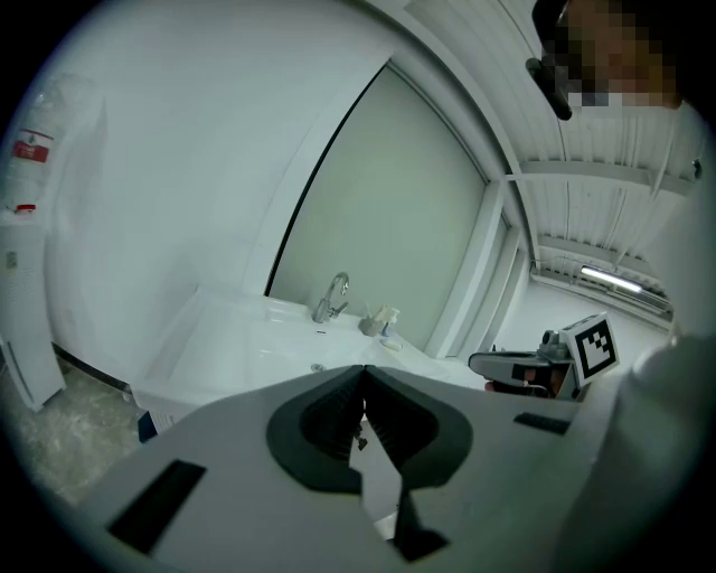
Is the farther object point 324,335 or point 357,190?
point 357,190

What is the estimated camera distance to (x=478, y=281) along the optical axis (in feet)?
5.044

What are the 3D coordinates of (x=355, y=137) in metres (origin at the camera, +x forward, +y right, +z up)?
(0.771, -0.032, 0.840)

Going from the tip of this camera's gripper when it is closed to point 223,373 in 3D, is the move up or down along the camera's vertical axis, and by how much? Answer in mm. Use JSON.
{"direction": "down", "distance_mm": 154}

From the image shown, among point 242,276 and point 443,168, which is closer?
point 242,276

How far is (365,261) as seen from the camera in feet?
3.337

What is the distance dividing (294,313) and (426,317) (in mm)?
1223

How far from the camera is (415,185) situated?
41.21 inches

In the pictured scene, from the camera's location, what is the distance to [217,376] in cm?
28.8

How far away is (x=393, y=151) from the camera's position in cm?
89.8

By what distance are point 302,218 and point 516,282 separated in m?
3.299

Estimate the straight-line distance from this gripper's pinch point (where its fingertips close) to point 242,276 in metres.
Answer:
0.678

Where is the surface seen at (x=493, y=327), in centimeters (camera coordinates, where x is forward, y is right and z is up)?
(239.7, 226.4, -71.2)

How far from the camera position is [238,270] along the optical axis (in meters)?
0.573

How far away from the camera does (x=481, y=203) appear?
4.973 feet

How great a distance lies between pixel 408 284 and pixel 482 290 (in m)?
1.602

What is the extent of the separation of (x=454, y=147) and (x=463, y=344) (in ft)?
8.282

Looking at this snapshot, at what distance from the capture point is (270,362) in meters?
0.519

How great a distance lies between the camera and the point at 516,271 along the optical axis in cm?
229.8

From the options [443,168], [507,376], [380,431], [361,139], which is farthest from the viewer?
[443,168]

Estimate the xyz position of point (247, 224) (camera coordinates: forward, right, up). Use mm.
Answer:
(544, -425, 230)

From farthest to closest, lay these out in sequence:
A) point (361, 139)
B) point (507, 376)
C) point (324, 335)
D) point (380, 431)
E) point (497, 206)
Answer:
point (497, 206)
point (361, 139)
point (324, 335)
point (507, 376)
point (380, 431)

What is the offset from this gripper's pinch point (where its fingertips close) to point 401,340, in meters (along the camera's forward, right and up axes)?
(0.818, 0.222, -0.264)

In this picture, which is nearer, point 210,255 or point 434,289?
point 210,255

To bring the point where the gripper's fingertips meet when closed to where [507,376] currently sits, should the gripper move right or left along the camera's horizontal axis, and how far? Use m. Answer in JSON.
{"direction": "right", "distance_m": 0.168}

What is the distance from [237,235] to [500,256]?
308.0 cm

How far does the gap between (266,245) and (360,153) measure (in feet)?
2.392
